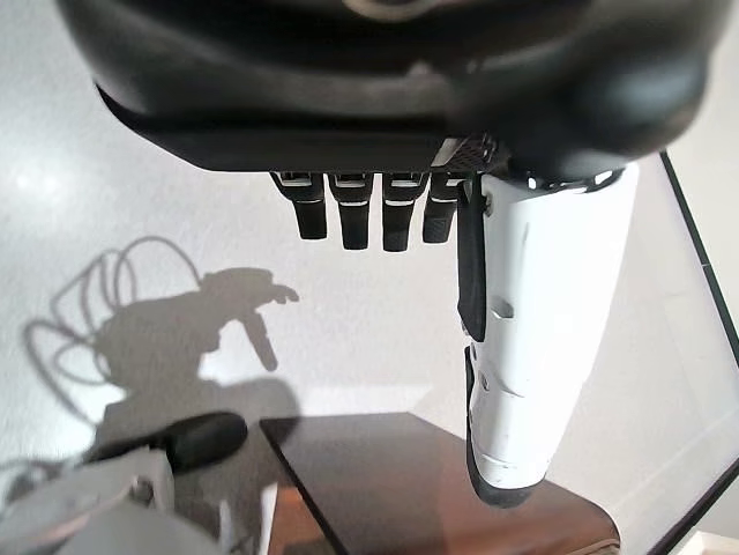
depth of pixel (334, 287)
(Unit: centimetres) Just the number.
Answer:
66
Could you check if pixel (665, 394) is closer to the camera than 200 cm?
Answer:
Yes
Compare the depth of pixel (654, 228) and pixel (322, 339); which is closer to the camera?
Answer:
pixel (322, 339)
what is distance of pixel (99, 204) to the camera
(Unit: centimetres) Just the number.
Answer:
52
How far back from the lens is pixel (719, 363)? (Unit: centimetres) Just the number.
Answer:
128
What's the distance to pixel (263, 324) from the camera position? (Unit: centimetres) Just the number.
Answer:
59
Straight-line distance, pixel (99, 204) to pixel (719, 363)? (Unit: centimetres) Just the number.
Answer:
179
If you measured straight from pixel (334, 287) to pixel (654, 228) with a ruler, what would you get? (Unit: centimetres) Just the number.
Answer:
123
